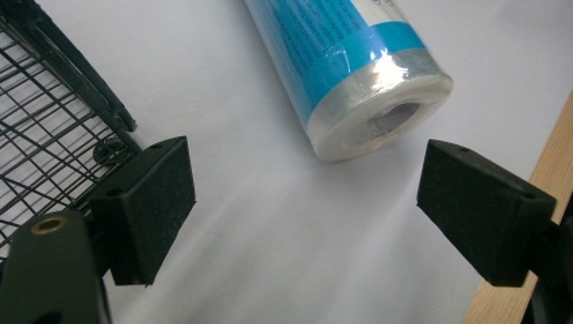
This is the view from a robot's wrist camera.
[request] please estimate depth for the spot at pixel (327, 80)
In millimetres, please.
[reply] Roughly 113 millimetres
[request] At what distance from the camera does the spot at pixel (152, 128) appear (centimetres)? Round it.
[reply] Roughly 14 centimetres
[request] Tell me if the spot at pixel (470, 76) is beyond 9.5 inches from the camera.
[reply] Nope
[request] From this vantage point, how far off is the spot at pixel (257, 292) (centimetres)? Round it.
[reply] Roughly 13 centimetres
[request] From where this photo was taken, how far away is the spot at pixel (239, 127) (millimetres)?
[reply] Roughly 149 millimetres
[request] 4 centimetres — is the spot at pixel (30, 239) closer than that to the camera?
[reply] Nope
